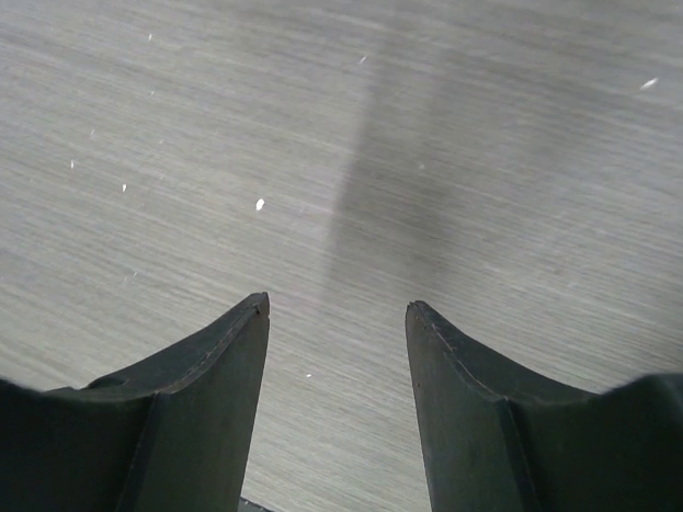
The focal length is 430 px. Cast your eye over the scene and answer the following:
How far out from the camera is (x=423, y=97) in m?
0.183

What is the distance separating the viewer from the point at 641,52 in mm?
159

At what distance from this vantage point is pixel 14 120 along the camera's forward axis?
23.9cm

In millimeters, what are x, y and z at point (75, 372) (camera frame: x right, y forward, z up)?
(-177, 283, -77)

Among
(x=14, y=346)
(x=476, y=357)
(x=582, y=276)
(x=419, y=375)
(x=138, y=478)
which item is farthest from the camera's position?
(x=14, y=346)

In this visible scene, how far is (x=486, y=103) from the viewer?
0.583 ft

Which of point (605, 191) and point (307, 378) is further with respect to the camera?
point (307, 378)

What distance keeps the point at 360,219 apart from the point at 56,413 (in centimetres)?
16.9

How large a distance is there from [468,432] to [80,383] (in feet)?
0.952

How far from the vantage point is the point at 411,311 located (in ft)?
0.455

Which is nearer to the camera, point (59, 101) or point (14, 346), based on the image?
point (59, 101)

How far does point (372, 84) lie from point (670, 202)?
131 mm

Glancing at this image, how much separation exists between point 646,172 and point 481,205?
6.4 centimetres

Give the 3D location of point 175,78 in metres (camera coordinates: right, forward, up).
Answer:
(-0.081, 0.209, 0.087)

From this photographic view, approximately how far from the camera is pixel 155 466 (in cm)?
6.3

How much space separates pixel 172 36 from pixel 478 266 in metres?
0.181

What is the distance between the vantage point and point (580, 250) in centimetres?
18.4

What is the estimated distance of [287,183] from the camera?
0.686 ft

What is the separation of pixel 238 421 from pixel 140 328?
17.6 cm

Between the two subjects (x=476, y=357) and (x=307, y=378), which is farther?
(x=307, y=378)

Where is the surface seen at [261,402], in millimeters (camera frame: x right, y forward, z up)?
(-47, 250, -86)

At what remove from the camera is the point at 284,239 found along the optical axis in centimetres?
21.8

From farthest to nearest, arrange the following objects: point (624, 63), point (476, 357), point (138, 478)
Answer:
1. point (624, 63)
2. point (476, 357)
3. point (138, 478)
